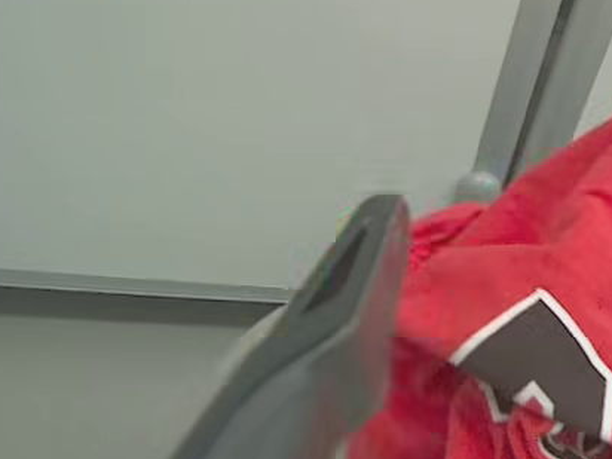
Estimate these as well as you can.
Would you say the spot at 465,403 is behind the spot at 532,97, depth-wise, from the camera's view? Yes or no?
no

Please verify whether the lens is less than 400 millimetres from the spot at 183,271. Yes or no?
no

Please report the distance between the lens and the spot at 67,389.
726 millimetres

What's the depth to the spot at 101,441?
690 millimetres

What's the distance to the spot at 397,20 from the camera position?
544 millimetres

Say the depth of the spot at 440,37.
551 millimetres

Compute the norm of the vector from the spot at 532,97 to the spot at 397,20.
138 millimetres

